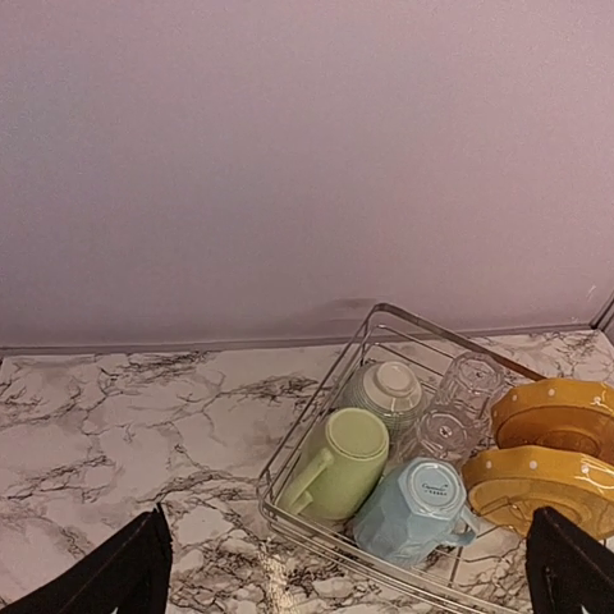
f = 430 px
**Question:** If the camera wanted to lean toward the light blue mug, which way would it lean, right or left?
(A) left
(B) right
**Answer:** B

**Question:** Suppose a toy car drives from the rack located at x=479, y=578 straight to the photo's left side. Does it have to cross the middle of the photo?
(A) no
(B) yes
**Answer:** B

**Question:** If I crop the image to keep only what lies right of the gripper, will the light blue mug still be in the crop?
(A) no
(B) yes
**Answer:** B

